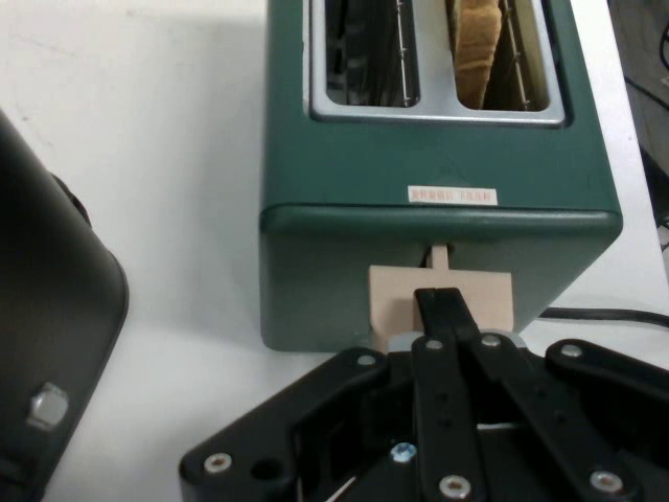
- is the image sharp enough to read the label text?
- No, it's too soft and low-res
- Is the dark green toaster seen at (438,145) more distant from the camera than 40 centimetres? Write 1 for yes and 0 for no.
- 0
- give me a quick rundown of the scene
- A dark green two-slot toaster sits on a white surface with a slice of bread in one slot. A black gripper is up against the beige lever on its front. There's a dark object with a bolt on the left and a black cable on the right.
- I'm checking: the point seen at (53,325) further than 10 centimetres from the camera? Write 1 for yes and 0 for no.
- 1
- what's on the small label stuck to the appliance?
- Small reddish printed characters
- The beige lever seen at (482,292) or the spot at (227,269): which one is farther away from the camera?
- the spot at (227,269)
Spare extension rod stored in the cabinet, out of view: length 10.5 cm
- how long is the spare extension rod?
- The spare extension rod is 10.5 cm long.
